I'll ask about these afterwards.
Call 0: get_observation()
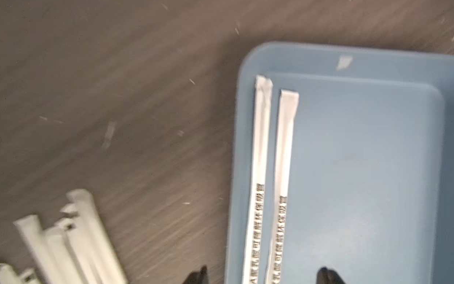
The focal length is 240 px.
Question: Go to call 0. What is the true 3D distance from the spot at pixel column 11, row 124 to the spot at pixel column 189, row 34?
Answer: 16.9 cm

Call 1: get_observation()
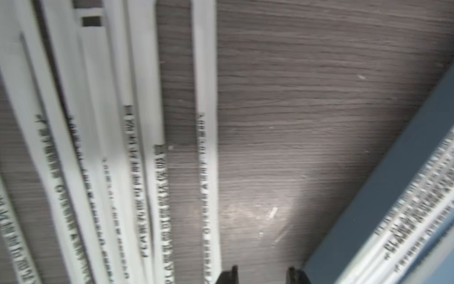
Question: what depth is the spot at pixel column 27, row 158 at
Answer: 14.8 cm

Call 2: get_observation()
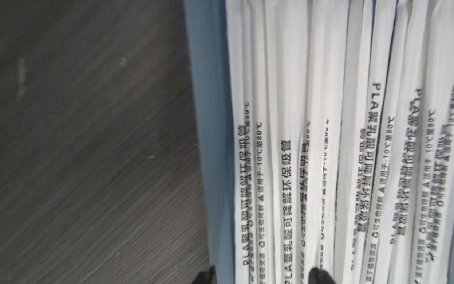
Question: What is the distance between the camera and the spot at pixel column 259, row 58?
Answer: 13.7 cm

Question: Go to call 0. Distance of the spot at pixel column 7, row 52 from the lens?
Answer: 23.5 cm

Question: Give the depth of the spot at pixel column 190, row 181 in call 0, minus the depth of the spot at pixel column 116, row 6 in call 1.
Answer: 7.9 cm

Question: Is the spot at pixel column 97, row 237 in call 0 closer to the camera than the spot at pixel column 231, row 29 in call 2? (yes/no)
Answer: No

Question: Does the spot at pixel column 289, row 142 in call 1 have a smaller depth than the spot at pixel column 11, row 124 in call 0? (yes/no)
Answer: Yes

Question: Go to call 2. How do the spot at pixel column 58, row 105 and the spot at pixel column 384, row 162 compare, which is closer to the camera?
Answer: The spot at pixel column 384, row 162

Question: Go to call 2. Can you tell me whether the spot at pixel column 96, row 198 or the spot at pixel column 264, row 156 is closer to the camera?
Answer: The spot at pixel column 264, row 156

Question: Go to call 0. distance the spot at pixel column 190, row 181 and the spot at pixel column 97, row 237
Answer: 9.0 cm

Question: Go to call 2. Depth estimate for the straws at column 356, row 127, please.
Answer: 14.1 cm

